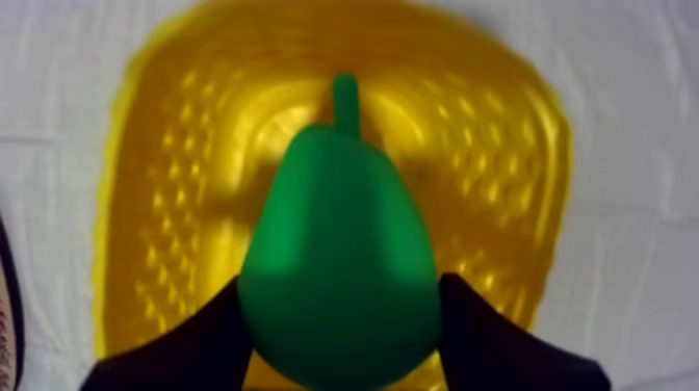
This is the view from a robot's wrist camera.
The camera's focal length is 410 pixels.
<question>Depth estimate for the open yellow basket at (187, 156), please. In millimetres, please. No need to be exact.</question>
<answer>179 millimeters.</answer>
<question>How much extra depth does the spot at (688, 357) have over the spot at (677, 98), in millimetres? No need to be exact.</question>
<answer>50 millimeters.</answer>
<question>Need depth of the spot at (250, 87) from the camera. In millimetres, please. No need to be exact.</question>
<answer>205 millimeters.</answer>
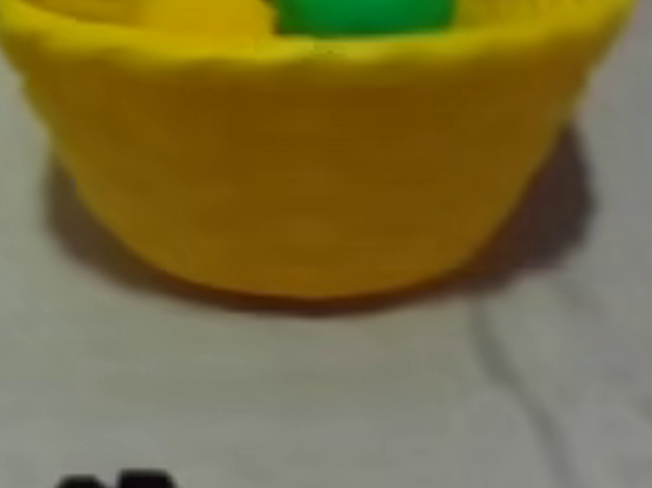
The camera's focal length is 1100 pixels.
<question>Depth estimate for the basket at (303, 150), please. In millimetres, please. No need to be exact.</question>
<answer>276 millimeters.</answer>
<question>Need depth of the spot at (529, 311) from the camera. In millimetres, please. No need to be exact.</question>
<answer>340 millimeters.</answer>
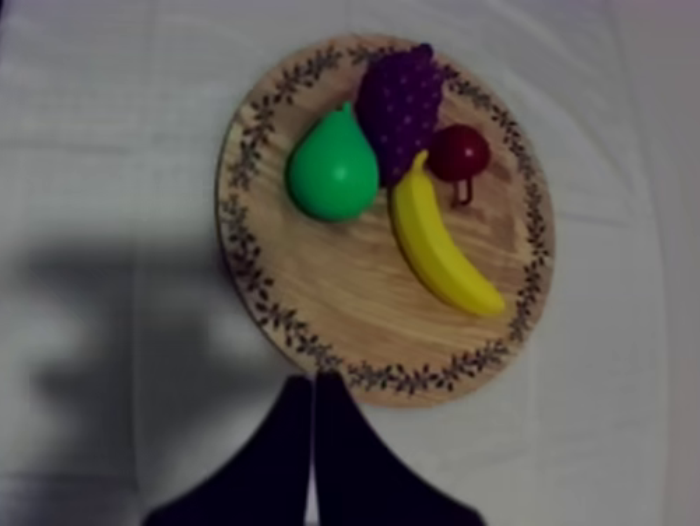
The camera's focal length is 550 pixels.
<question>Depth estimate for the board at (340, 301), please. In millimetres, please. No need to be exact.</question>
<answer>398 millimeters.</answer>
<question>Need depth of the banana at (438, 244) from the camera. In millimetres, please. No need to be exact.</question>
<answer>399 millimeters.</answer>
